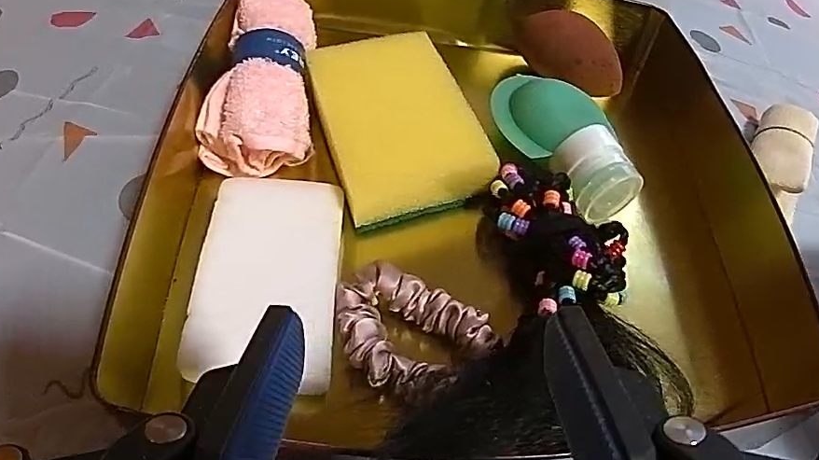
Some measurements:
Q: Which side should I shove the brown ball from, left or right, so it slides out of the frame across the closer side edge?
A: left
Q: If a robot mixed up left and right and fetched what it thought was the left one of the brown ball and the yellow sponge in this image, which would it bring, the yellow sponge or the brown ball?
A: the brown ball
